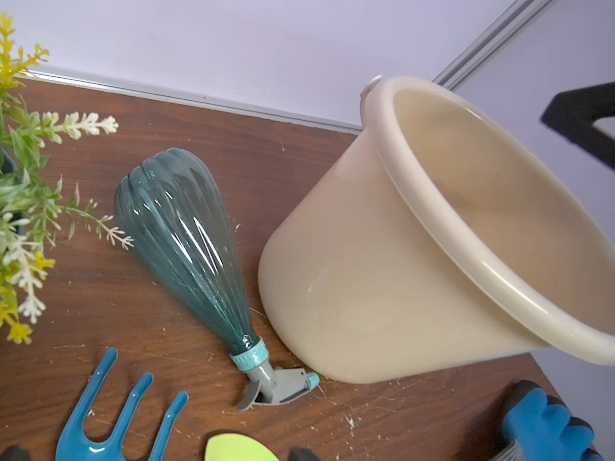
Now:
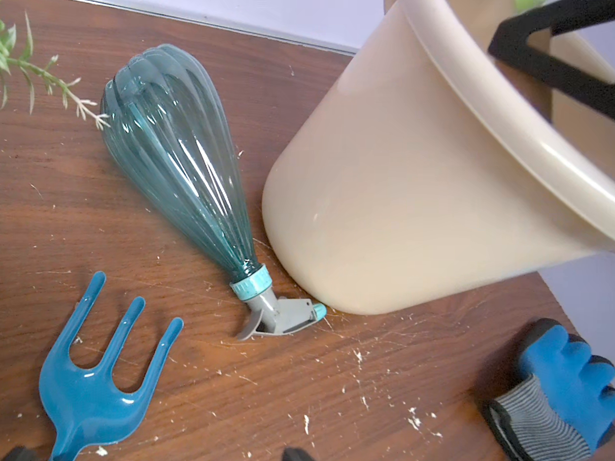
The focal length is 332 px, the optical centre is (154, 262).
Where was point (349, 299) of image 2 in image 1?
[340, 370]
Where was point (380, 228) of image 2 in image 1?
[364, 314]
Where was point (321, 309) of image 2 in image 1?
[314, 378]
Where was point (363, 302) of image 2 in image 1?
[353, 373]
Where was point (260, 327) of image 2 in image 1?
[258, 397]
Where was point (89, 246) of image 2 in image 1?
[101, 320]
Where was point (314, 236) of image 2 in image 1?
[306, 313]
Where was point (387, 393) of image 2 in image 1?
[379, 460]
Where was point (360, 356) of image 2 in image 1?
[353, 423]
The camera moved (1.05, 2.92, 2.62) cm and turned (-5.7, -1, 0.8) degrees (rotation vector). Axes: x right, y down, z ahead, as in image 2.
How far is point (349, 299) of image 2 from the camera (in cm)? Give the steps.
Match in image 1: (340, 370)
Lens distortion: small, but non-square pixels can throw off triangulation
Estimated depth ≈ 27.0 cm
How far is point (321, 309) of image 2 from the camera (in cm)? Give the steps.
Match in image 1: (314, 378)
Lens distortion: small, but non-square pixels can throw off triangulation
Estimated depth ≈ 28.4 cm
